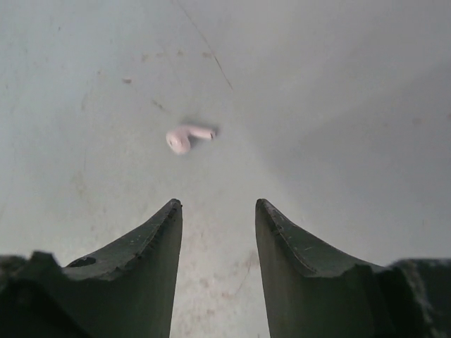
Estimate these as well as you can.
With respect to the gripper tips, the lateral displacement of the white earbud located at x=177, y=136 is 0.026m left.
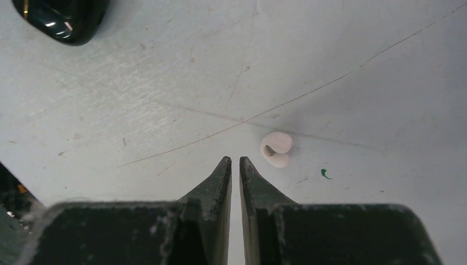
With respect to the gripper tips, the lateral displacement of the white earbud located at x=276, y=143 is 0.032m right.
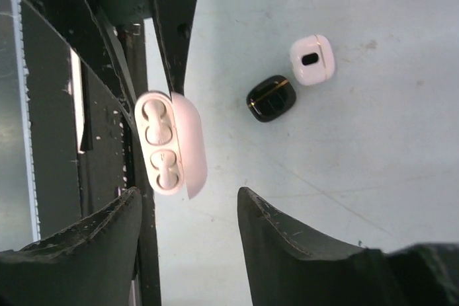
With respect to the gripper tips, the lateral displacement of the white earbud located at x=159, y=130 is 0.017m left.
